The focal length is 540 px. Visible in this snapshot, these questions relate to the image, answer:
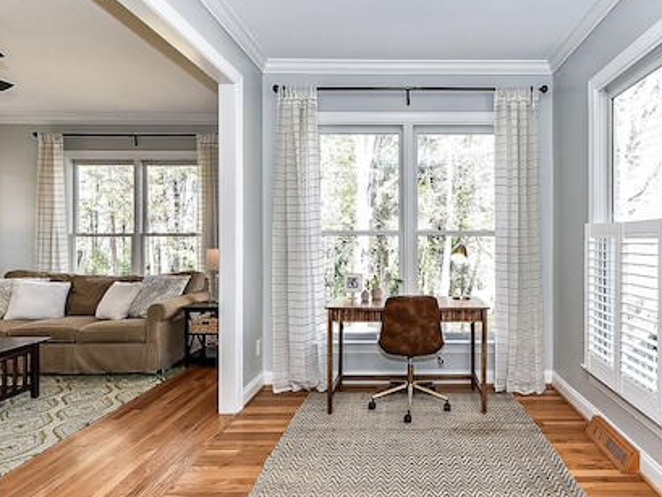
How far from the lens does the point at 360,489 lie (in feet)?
8.55

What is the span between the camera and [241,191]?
12.8 feet

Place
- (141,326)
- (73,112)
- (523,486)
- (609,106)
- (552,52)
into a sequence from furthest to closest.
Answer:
(73,112), (141,326), (552,52), (609,106), (523,486)

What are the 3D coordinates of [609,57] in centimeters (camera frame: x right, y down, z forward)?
(165, -114, 299)

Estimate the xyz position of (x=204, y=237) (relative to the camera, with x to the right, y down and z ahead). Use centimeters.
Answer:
(-139, -13, 629)

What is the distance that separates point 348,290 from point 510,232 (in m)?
1.33

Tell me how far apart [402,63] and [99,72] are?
2.67 metres

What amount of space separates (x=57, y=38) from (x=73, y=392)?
8.84ft

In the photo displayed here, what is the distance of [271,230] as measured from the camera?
4442 mm

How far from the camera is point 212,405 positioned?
13.4 feet

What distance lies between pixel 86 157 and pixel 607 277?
5904 millimetres

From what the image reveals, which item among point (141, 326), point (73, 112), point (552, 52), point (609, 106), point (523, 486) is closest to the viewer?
point (523, 486)

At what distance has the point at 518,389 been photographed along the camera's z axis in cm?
403

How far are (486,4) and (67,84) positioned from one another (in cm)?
410

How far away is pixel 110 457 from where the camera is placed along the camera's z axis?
10.5 ft

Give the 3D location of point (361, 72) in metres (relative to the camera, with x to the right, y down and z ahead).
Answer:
(0.26, -1.42, 4.30)

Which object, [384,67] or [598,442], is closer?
[598,442]

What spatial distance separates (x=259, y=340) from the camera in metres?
4.38

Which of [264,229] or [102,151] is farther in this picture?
[102,151]

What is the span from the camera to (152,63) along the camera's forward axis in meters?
4.67

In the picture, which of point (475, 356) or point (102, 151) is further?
point (102, 151)

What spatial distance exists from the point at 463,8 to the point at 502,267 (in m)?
1.91

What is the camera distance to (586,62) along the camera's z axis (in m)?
3.37
